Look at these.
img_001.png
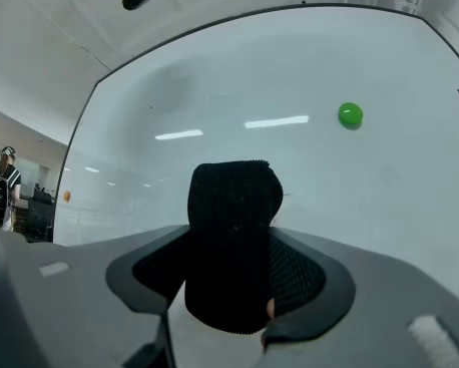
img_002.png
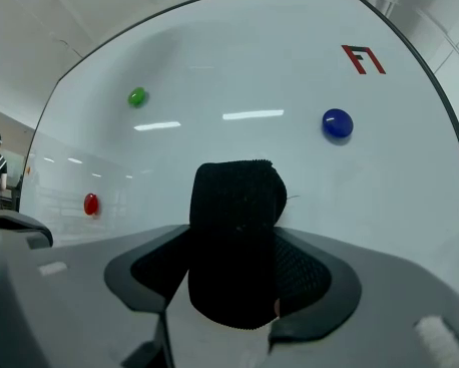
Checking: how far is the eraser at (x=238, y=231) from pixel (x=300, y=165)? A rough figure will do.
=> That's roughly 3 in.
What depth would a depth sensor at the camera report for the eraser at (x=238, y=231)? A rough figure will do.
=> 4 in, roughly.
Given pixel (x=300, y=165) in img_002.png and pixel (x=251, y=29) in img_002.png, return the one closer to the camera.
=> Pixel (x=300, y=165) in img_002.png, it seems.
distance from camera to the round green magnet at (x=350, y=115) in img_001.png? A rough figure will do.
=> I'd say 5 in.
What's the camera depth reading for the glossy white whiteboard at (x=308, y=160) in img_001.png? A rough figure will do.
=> Roughly 6 in from the viewpoint.
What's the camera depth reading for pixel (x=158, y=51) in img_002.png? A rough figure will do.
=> I'd estimate 8 in.
